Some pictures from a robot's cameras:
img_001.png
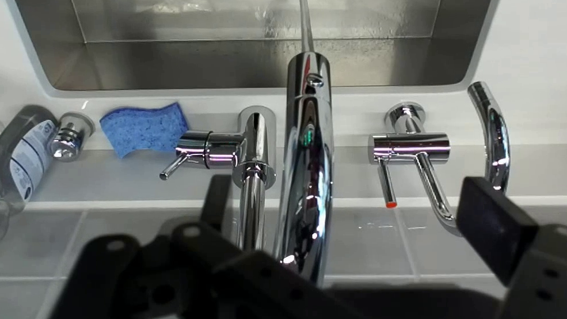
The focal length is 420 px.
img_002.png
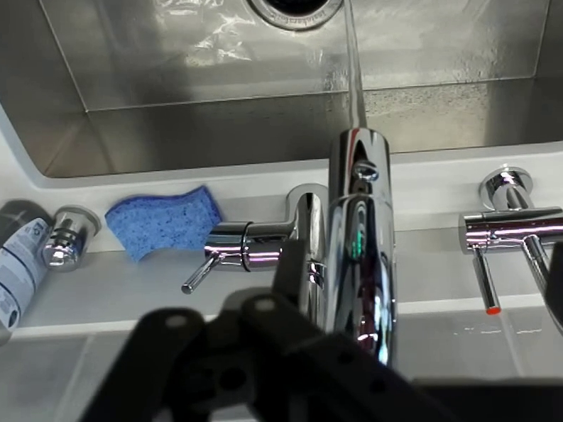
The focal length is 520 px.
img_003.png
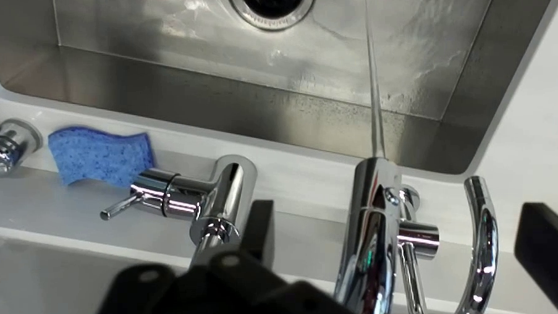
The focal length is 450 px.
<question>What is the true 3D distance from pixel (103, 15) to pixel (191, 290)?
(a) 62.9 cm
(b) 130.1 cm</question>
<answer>a</answer>
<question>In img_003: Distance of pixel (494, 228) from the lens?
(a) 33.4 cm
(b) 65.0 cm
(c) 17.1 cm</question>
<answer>a</answer>
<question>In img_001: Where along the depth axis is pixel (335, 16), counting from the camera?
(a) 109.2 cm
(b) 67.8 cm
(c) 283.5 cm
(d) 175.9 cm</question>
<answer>b</answer>
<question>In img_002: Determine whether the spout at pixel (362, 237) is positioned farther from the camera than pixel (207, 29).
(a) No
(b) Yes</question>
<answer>a</answer>
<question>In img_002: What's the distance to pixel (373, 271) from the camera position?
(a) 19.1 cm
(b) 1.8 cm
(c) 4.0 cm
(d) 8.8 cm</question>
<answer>a</answer>
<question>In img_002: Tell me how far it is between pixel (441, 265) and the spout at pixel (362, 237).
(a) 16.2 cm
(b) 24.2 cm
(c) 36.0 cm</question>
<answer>c</answer>
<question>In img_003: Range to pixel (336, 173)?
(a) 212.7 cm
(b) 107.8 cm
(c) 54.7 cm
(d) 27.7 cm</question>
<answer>c</answer>
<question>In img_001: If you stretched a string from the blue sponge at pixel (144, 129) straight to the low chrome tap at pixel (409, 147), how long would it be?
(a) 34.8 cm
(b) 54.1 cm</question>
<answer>a</answer>
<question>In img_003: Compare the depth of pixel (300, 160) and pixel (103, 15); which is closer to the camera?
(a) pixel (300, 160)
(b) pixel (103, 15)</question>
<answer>a</answer>
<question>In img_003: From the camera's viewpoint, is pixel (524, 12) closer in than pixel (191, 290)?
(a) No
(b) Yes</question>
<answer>a</answer>
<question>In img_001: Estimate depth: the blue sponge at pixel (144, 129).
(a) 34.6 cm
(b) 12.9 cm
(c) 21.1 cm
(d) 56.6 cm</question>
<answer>d</answer>
